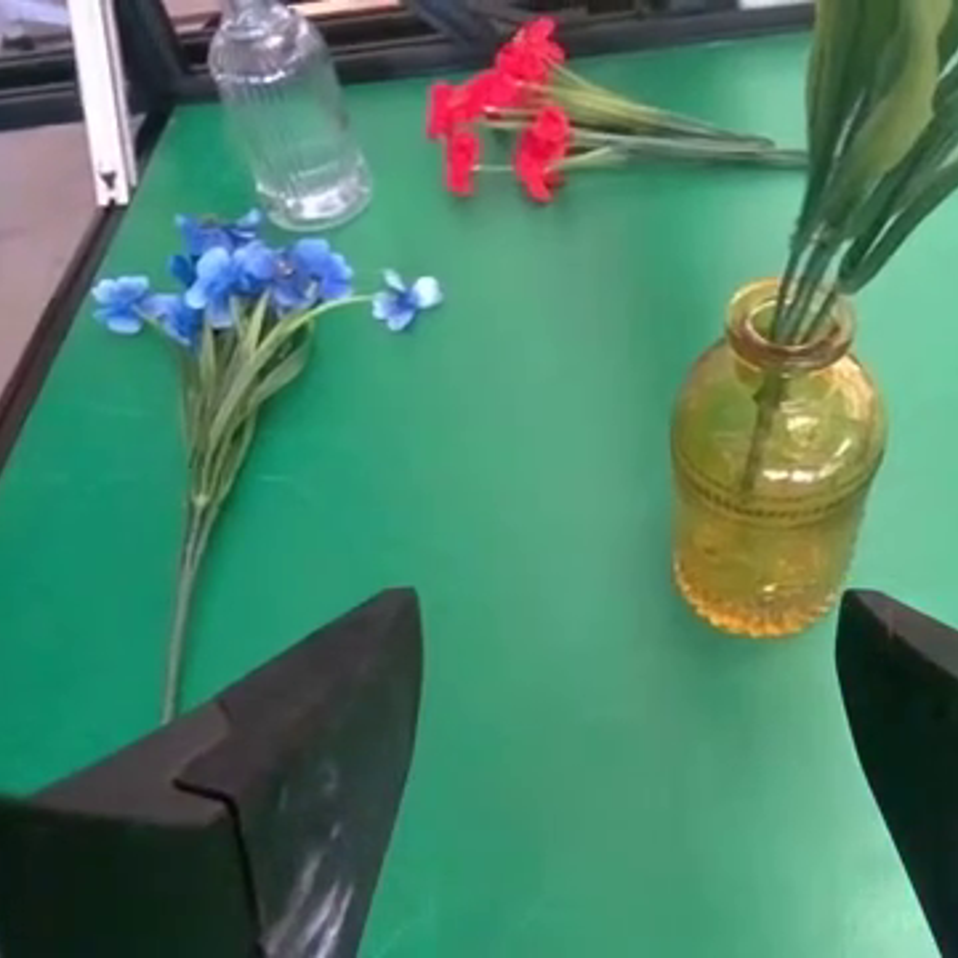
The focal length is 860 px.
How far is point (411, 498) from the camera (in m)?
0.370
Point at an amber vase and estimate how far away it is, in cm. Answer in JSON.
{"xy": [775, 411], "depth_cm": 23.8}
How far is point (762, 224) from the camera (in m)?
0.448
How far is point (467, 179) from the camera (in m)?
0.486
